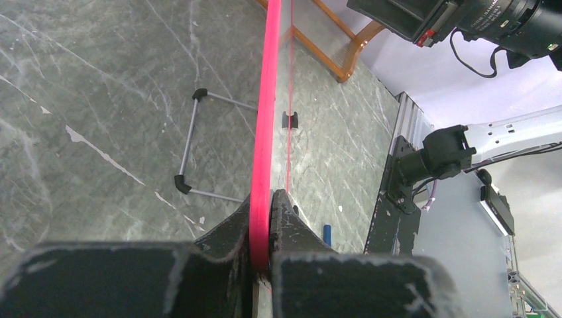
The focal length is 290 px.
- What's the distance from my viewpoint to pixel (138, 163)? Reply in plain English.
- Along the camera's viewing axis, pixel (138, 163) is 323 millimeters out.
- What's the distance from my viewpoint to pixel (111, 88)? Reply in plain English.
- Along the camera's viewing axis, pixel (111, 88) is 335 millimeters out.
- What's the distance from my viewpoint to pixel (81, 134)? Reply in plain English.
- Along the camera's viewing axis, pixel (81, 134) is 300 millimeters out.
